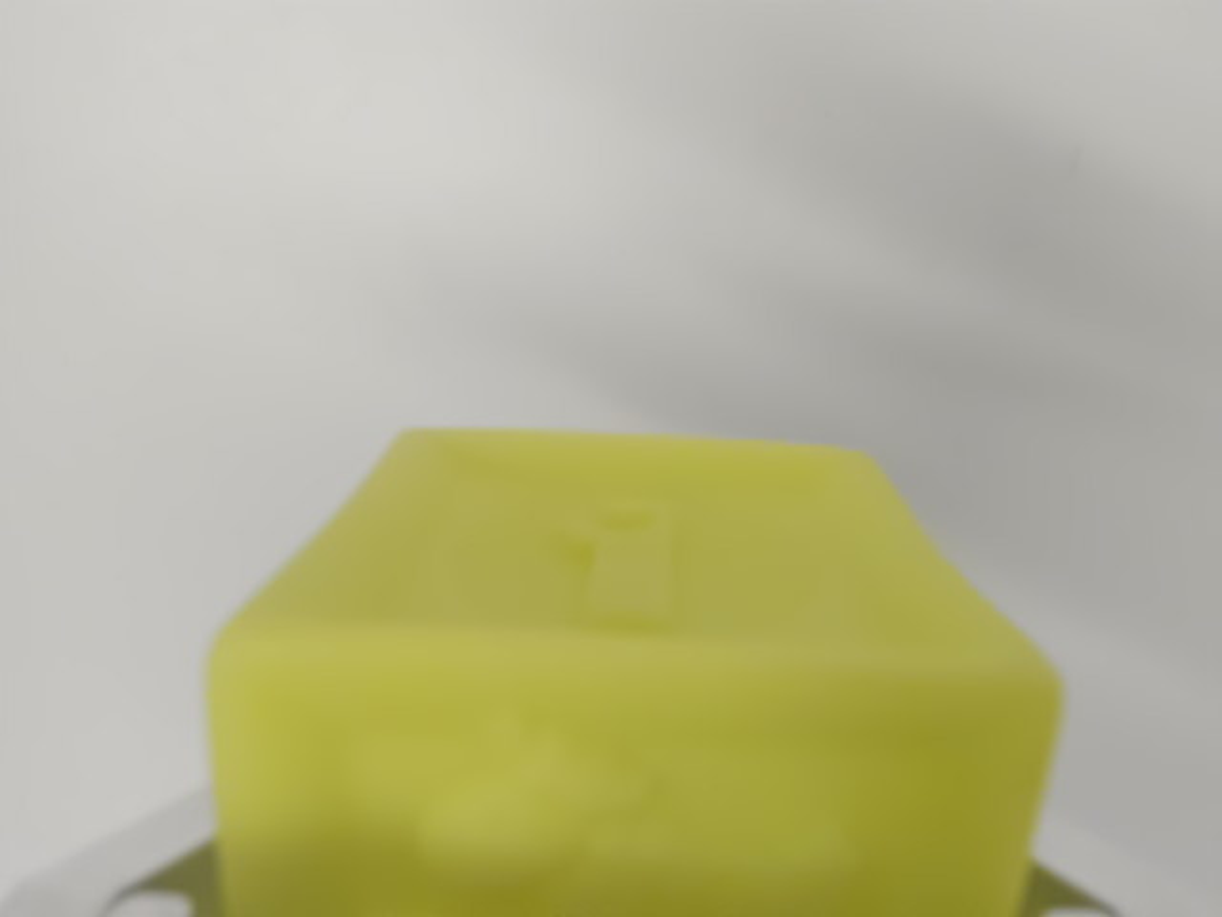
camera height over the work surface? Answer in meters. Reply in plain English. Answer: It's 0.299 m up.
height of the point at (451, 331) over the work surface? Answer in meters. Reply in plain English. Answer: It's 0.000 m up.
